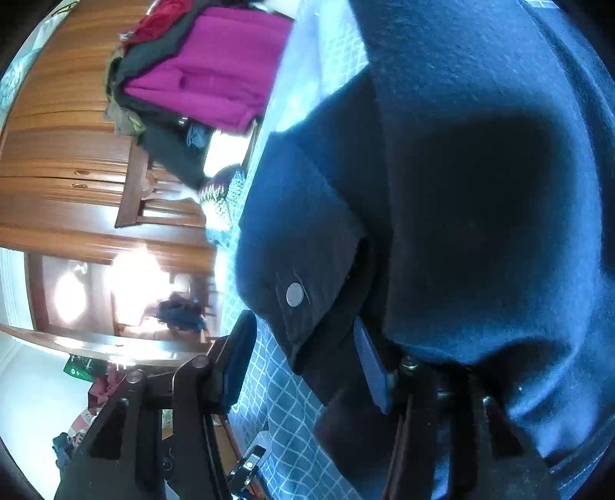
**Question:** From the camera's point of view, which is nearer: pixel [339, 315] or pixel [143, 179]?
[A] pixel [143, 179] [B] pixel [339, 315]
**Answer:** B

**Question:** Is pixel [206, 141] nearer to the camera than pixel [438, 386], or the other way round?
[A] pixel [438, 386] [B] pixel [206, 141]
**Answer:** A

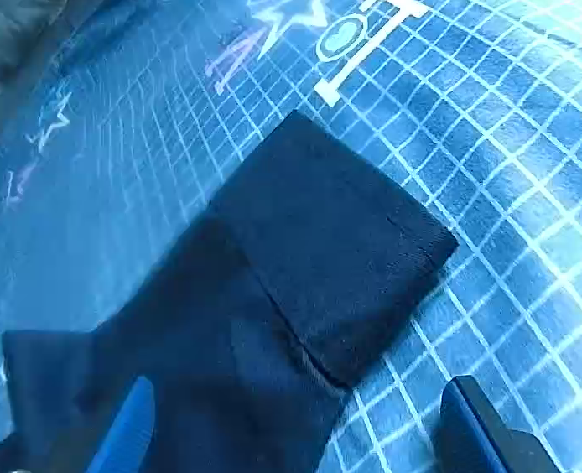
**Question:** From the camera's point of view, which is nearer: pixel [520, 354] or pixel [26, 91]?
[A] pixel [26, 91] [B] pixel [520, 354]
**Answer:** B

**Question:** Is pixel [329, 258] nearer to the camera than pixel [348, 2], or the other way round?
[A] pixel [329, 258] [B] pixel [348, 2]
**Answer:** A

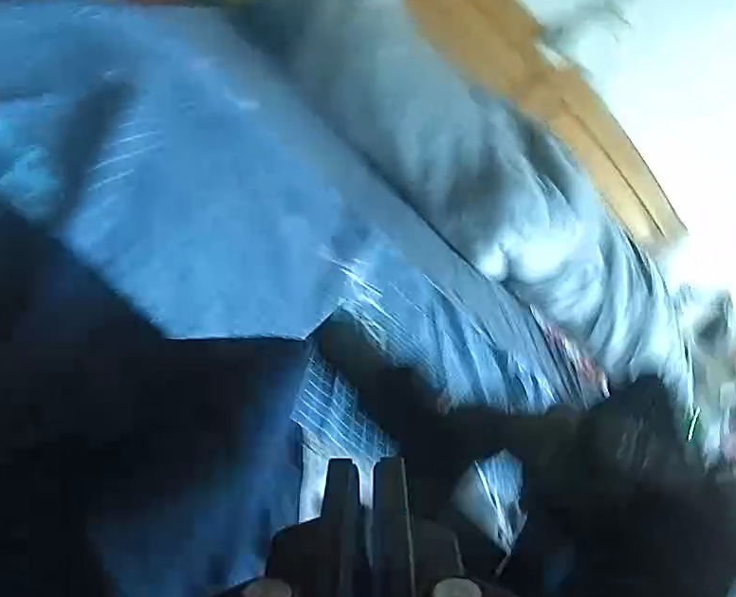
**Question:** From the camera's point of view, which is nearer: pixel [340, 20] or pixel [530, 20]?
[A] pixel [530, 20] [B] pixel [340, 20]
**Answer:** B

**Question:** Is pixel [546, 348] nearer to the camera than pixel [18, 239], or the other way round?
[A] pixel [18, 239] [B] pixel [546, 348]
**Answer:** A

